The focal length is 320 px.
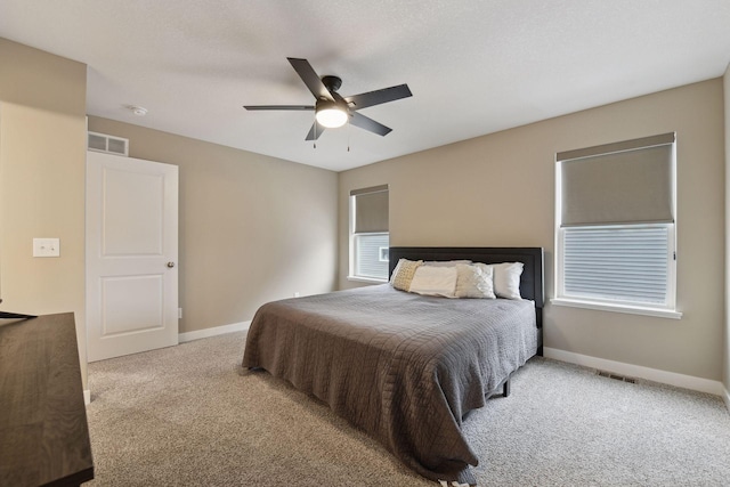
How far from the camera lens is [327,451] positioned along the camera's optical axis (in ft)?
5.86

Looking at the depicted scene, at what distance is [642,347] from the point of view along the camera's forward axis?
8.87ft

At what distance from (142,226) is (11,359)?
2.74 m

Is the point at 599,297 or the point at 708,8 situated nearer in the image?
the point at 708,8

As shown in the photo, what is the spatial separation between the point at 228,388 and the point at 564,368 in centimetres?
294

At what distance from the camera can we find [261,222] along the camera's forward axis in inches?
175

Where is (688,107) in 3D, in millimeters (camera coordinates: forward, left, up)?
(2533, -2581, 1083)

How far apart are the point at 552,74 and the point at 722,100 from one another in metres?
1.30

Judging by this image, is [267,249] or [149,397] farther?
[267,249]

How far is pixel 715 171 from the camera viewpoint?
2.42m

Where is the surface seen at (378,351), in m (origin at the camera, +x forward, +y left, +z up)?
(1.83, -0.08, -0.62)

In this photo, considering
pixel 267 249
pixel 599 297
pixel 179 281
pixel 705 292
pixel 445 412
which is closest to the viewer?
pixel 445 412

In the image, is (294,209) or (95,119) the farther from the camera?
(294,209)

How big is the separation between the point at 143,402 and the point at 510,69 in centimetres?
361

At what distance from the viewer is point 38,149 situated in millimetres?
2156

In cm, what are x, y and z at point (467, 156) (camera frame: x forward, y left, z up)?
(384, -123, 105)

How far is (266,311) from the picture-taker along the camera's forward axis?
2758mm

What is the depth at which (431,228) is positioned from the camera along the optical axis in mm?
4195

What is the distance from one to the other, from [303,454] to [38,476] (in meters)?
1.54

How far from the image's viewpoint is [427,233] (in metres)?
4.25

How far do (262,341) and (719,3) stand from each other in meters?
3.68

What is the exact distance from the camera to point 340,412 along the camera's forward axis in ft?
6.56

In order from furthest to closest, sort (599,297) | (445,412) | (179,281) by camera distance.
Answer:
(179,281) → (599,297) → (445,412)
